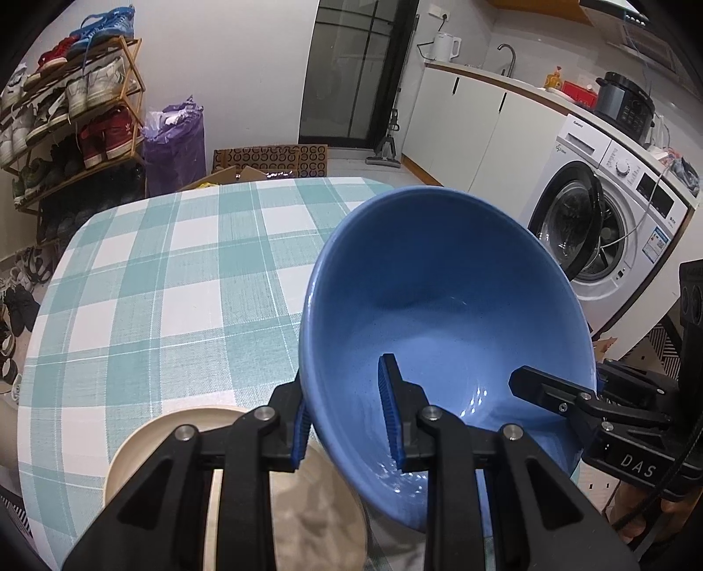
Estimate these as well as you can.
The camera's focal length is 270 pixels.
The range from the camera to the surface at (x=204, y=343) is 24.9 cm.
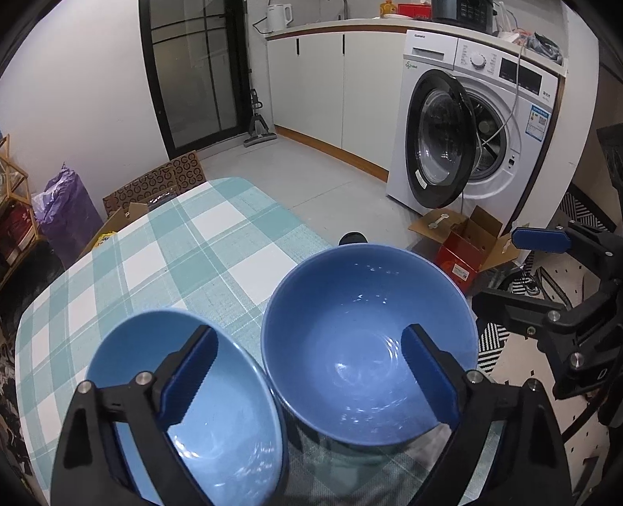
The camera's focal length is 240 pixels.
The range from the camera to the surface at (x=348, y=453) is 16.3 cm.
